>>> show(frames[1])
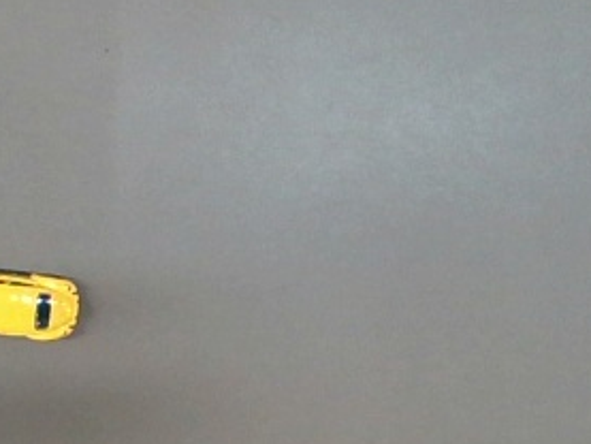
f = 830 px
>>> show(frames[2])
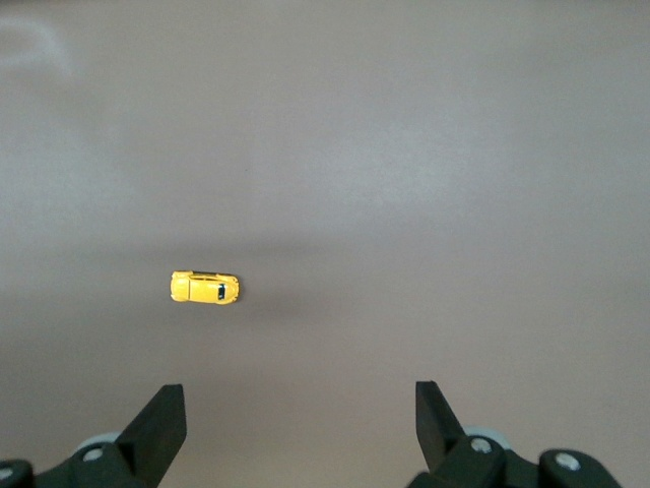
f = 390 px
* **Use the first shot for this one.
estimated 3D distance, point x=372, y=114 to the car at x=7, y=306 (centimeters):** 28.9
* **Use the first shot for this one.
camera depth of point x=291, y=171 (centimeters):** 59.5
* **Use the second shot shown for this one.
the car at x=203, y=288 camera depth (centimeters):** 59.5
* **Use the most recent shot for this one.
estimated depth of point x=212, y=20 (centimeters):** 57.9
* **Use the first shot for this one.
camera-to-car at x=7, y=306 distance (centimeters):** 55.0
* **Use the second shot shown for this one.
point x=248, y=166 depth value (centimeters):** 60.2
